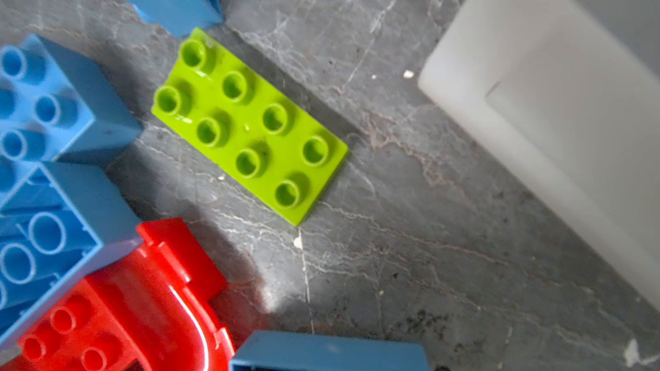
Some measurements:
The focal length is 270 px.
<question>To find the lime green lego at (217, 103) in a copy of this photo rotated 180 degrees, should you look on the left or right? Format: JSON</question>
<answer>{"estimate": "right"}</answer>
<question>If a tape measure were stretched from the blue brick at (77, 205) to the lime green lego at (217, 103), which way would it unroll in the image, right or left? Format: JSON</question>
<answer>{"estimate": "right"}</answer>
